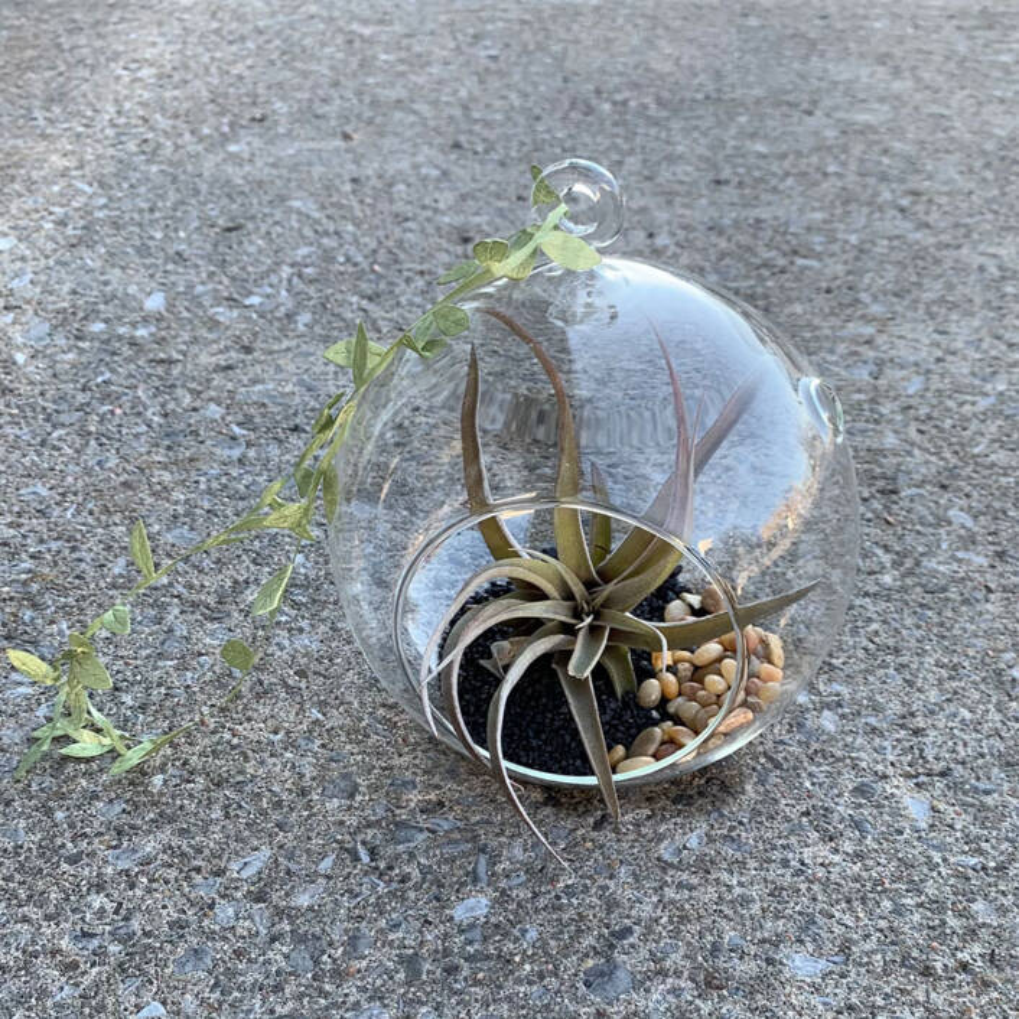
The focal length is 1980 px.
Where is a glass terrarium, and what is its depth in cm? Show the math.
Location: (612, 485)
Edges: (591, 784), (608, 178)
Size in the image = √((608 - 591)² + (784 - 178)²) = 606 px
True size ≈ 11.5 cm
Depth = focal length · true size / size in the image = 1980 · 11.5 / 606 = 37.6 cm
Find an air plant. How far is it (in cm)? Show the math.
Location: (575, 580)
Edges: (497, 780), (666, 351)
Size in the image = √((666 - 497)² + (780 - 351)²) = 461 px
True size ≈ 8.7 cm
Depth = focal length · true size / size in the image = 1980 · 8.7 / 461 = 37.4 cm
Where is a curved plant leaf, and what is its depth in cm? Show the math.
Location: (567, 461)
Edges: (504, 313), (588, 582)
Size in the image = √((588 - 504)² + (582 - 313)²) = 282 px
True size ≈ 5.3 cm
Depth = focal length · true size / size in the image = 1980 · 5.3 / 282 = 37.2 cm
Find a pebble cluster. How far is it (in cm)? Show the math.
Location: (702, 687)
Edges: (618, 774), (758, 627)
Size in the image = √((758 - 618)² + (774 - 627)²) = 203 px
True size ≈ 3.9 cm
Depth = focal length · true size / size in the image = 1980 · 3.9 / 203 = 38.0 cm
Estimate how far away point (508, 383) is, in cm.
36.8
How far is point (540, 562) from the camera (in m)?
0.373
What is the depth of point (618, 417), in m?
0.363
